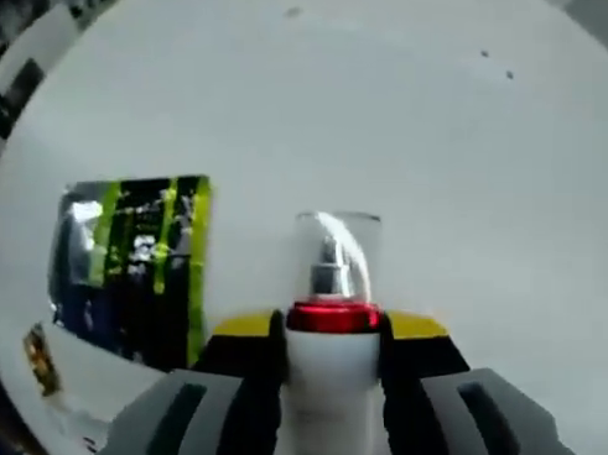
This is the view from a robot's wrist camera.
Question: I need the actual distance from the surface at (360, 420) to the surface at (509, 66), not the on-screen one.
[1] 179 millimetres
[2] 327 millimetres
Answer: [2] 327 millimetres

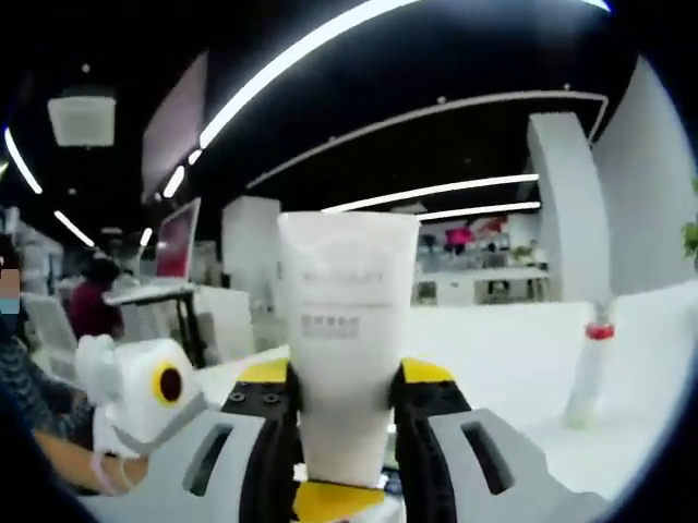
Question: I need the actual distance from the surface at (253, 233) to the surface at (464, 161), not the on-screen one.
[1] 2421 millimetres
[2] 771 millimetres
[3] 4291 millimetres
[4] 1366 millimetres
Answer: [3] 4291 millimetres

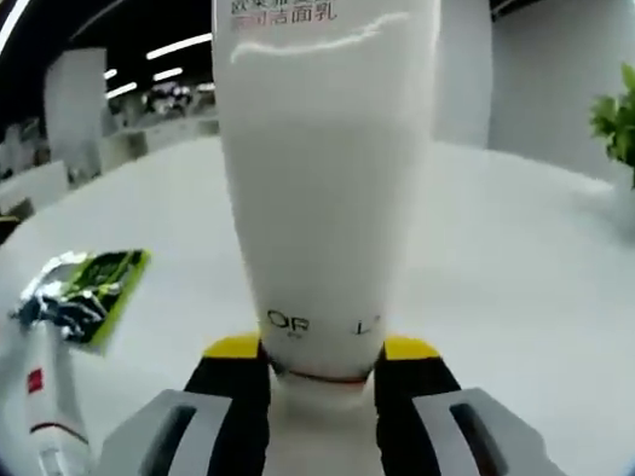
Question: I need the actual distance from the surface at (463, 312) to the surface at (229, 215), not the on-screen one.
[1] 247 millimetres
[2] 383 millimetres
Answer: [1] 247 millimetres

